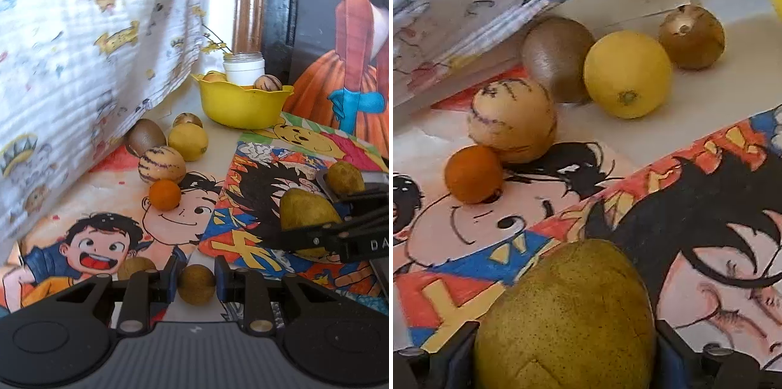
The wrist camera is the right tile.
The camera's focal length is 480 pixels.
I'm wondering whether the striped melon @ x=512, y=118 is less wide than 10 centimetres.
yes

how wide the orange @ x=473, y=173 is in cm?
3.3 centimetres

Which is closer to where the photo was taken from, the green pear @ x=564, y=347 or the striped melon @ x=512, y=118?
the green pear

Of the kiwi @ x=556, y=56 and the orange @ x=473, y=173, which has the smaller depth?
the orange

